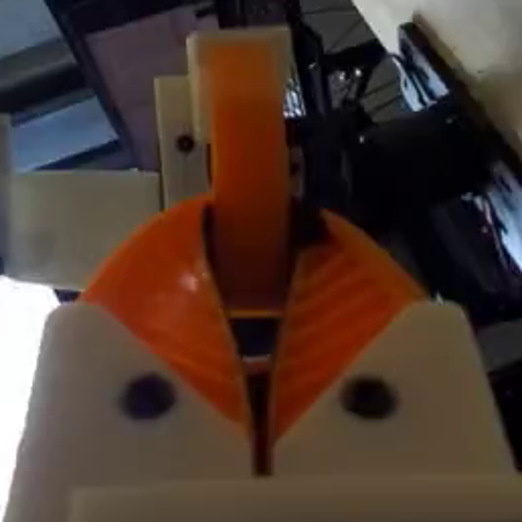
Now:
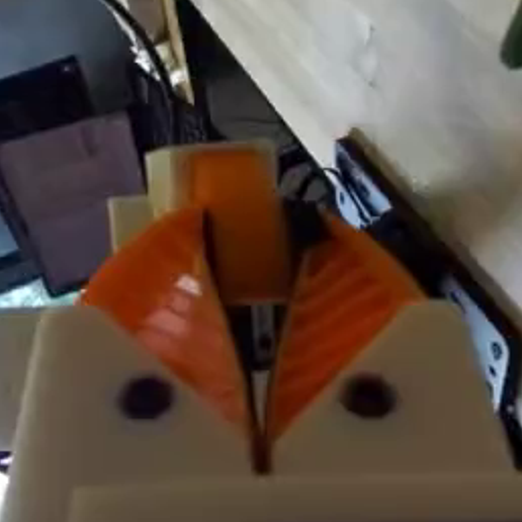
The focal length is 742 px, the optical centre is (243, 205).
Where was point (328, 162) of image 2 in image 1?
[394, 49]
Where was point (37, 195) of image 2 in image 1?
[129, 84]
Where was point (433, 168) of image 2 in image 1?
[485, 52]
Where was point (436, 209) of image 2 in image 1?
[488, 92]
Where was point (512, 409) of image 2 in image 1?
out of view
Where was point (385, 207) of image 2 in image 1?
[442, 91]
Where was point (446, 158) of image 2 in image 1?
[496, 42]
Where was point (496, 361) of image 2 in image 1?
out of view
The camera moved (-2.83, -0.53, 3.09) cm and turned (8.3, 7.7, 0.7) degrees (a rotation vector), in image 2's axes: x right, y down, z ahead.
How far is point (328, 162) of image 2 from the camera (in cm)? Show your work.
Same point in image 1: (394, 49)
Lens distortion: small
Without the rotation = (394, 49) rotated by (-8.3, -7.7, -0.7) degrees = (289, 159)
Disparity in x = 289 − 328 = -39 px
Pixels from centre = 289 − 243 = 46 px
Depth = (focal length × move right − pixels from centre × move ahead) ÷ disparity = (742 × (-2.83) − 46 × 3.09) ÷ (-39) = (-2099.86 − 142.14) ÷ (-39) = -2242 ÷ (-39) = 57.5 cm
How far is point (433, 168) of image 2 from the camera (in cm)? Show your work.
Same point in image 1: (485, 52)
Lens distortion: small
Without the rotation = (485, 52) rotated by (-8.3, -7.7, -0.7) degrees = (374, 163)
Disparity in x = 374 − 433 = -59 px
Pixels from centre = 374 − 243 = 131 px
Depth = (focal length × move right − pixels from centre × move ahead) ÷ disparity = (742 × (-2.83) − 131 × 3.09) ÷ (-59) = (-2099.86 − 404.79) ÷ (-59) = -2504.65 ÷ (-59) = 42.5 cm
